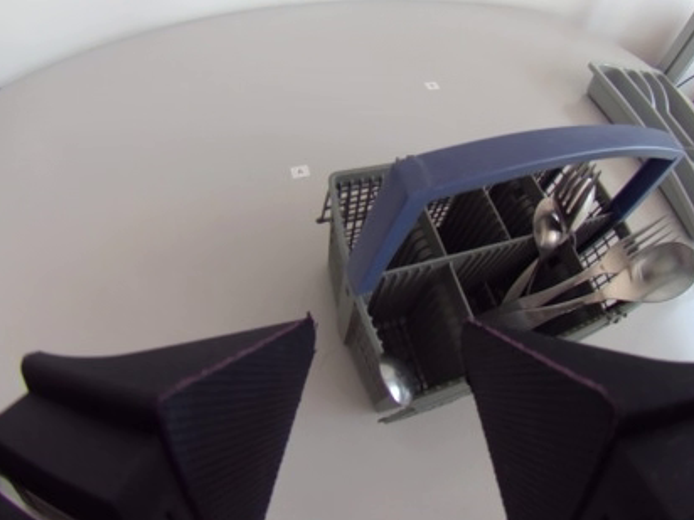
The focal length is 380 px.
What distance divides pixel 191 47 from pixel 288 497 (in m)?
0.575

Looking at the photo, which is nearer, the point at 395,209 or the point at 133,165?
the point at 395,209

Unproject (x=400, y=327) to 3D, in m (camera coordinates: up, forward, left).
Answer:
(-0.055, 0.307, -0.043)

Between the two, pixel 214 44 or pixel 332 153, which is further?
pixel 214 44

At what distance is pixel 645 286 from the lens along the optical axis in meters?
0.201

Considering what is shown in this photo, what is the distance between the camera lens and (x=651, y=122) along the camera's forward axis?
18.26 inches

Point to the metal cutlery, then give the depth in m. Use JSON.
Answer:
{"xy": [625, 278], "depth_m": 0.212}

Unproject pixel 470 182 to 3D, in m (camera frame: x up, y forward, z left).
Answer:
(0.028, 0.133, -0.045)

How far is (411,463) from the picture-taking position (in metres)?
0.271

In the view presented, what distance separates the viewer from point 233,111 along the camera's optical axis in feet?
1.375

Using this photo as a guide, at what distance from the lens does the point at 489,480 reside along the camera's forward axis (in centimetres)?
26.5

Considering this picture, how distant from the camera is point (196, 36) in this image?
0.491 m

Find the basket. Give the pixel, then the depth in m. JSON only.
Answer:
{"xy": [369, 248], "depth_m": 0.172}

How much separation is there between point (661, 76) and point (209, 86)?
2.845ft

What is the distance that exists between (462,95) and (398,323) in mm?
343

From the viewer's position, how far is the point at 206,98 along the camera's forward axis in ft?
1.405

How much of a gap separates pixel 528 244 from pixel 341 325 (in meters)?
0.151

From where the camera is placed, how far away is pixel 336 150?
0.404 m

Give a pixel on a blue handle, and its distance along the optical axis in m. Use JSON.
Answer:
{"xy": [538, 152], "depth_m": 0.135}
